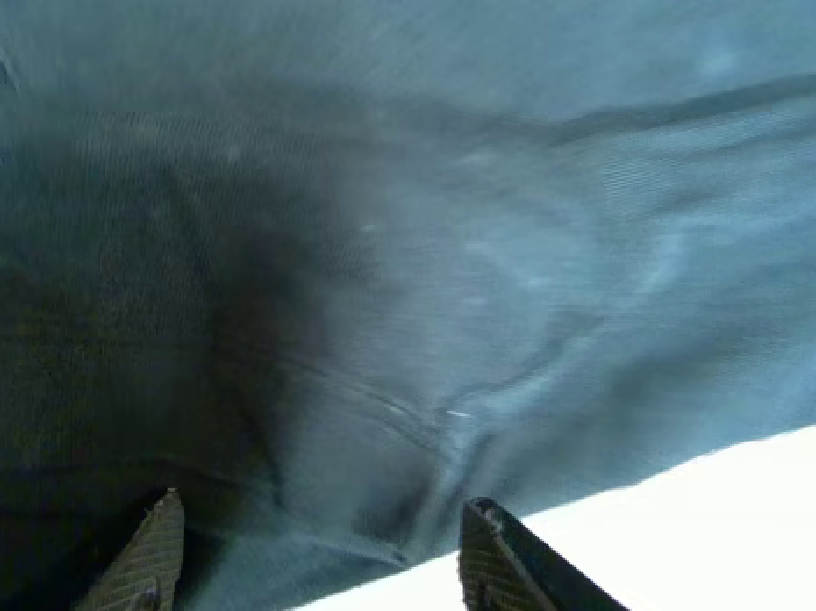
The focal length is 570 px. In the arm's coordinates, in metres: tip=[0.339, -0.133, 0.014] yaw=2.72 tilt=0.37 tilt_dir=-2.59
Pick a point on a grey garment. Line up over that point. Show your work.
Grey garment: at (341, 264)
Going straight down, the gripper lands at: (293, 457)
Gap right in the image ≈ 0.010 m
Gap up in the image ≈ 0.041 m
Image right, in the arm's axes = (cos(yaw), sin(yaw)) = (cos(2.72), sin(2.72)) = (-0.912, 0.409)
Image up, in the arm's axes = (-sin(yaw), cos(yaw)) = (-0.409, -0.912)
Move = gap right × image right + gap up × image up = 0.010 × (-0.912, 0.409) + 0.041 × (-0.409, -0.912) = (-0.026, -0.033) m
Goal = tip + move = (0.339, -0.133) + (-0.026, -0.033) = (0.313, -0.166) m
Length of the move = √((-0.026)² + (-0.033)²) = 0.042 m
Already lined up (within 0.02 m)? 0.042 ≥ 0.02, so no
